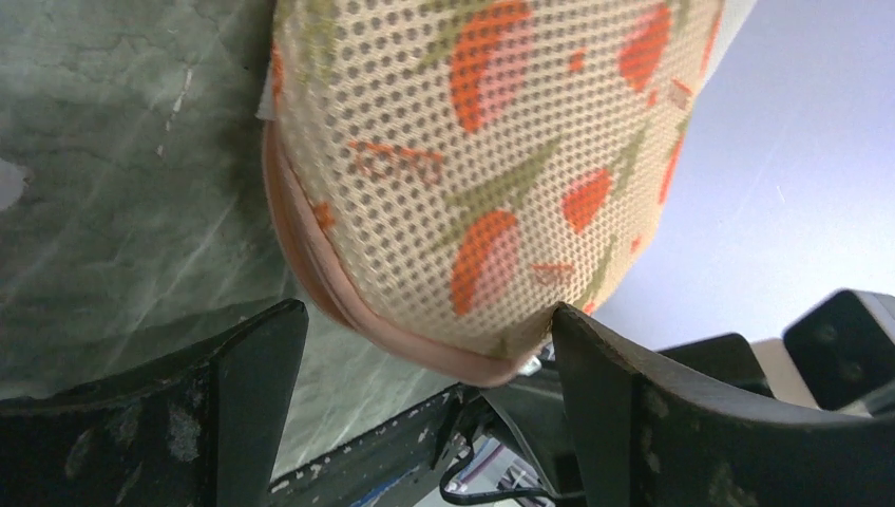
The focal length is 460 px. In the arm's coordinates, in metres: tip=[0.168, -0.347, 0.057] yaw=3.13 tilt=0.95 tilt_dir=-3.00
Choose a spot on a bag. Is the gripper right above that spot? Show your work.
Bag: pixel (474, 137)
Going straight down, the gripper lands at: (338, 257)
Offset right in the picture ≈ 0.011 m
Offset up in the picture ≈ 0.060 m
Picture right, in the arm's axes = (cos(yaw), sin(yaw)) = (cos(3.13), sin(3.13)) = (-1.000, 0.012)
Picture up, in the arm's axes = (-sin(yaw), cos(yaw)) = (-0.012, -1.000)
Move = offset right * picture right + offset up * picture up = 0.011 * (-1.000, 0.012) + 0.060 * (-0.012, -1.000) = (-0.012, -0.060) m
Goal = tip + move = (0.168, -0.347) + (-0.012, -0.060) = (0.156, -0.407) m
Distance to move = sqrt((-0.012)^2 + (-0.060)^2) = 0.061 m
Lined up (within 0.02 m)? 0.061 >= 0.02, so no
